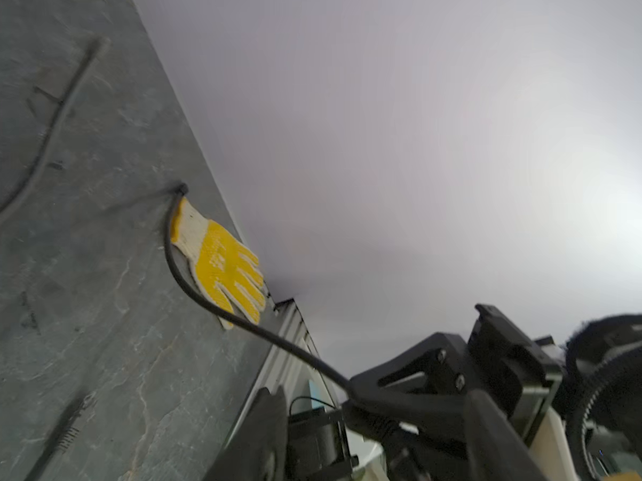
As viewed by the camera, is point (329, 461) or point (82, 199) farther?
point (329, 461)

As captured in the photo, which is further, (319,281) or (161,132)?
(319,281)

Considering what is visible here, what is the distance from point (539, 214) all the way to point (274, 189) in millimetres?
515

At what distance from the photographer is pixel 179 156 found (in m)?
0.526

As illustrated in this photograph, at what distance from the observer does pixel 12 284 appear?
12.17 inches

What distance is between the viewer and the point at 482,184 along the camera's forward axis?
645mm

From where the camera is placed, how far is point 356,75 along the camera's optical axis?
2.032 feet

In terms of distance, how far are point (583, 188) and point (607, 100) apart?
0.489 ft

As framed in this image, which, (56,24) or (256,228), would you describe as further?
(256,228)

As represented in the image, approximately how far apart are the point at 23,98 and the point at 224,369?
1.135 ft

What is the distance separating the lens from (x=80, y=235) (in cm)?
36.8

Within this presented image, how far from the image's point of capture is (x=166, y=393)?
0.414 metres

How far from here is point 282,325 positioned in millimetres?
692

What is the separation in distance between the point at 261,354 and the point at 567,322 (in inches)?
24.07

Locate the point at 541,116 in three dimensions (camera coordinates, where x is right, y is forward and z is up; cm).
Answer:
(39.5, 58.4, 20.7)

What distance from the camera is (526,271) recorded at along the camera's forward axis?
68.6 cm

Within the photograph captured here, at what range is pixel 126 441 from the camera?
0.363 metres

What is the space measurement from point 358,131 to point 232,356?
1.328 feet

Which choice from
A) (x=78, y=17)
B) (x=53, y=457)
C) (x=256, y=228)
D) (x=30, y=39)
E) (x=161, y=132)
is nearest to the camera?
(x=53, y=457)

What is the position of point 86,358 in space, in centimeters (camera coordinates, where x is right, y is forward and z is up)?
(-19.7, 34.7, -9.2)

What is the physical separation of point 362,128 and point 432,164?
0.145 m

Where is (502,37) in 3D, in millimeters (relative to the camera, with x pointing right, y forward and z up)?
(309, 554, 322)

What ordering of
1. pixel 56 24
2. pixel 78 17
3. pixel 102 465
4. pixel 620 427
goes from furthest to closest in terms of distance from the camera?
pixel 78 17, pixel 56 24, pixel 102 465, pixel 620 427
